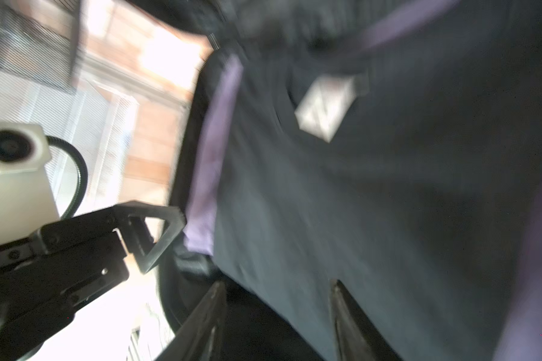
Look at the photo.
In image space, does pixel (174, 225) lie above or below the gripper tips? Above.
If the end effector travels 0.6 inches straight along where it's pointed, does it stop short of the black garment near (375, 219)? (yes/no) Yes.
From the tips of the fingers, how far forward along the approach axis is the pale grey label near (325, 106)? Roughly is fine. 3 inches.
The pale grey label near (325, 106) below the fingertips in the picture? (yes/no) No.
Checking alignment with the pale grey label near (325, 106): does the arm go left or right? Right.
